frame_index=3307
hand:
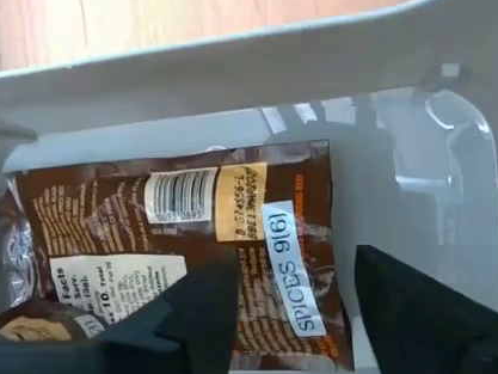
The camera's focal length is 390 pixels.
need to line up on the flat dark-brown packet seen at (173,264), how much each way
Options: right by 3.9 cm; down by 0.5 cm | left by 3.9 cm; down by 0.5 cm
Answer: left by 3.9 cm; down by 0.5 cm
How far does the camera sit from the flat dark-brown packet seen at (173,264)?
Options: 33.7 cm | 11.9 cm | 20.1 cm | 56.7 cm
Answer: 11.9 cm
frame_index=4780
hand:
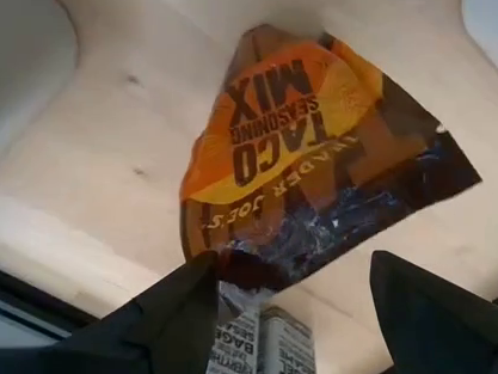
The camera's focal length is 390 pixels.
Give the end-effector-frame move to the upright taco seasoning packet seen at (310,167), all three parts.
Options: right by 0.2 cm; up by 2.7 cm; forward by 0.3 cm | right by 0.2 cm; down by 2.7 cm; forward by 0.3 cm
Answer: right by 0.2 cm; up by 2.7 cm; forward by 0.3 cm
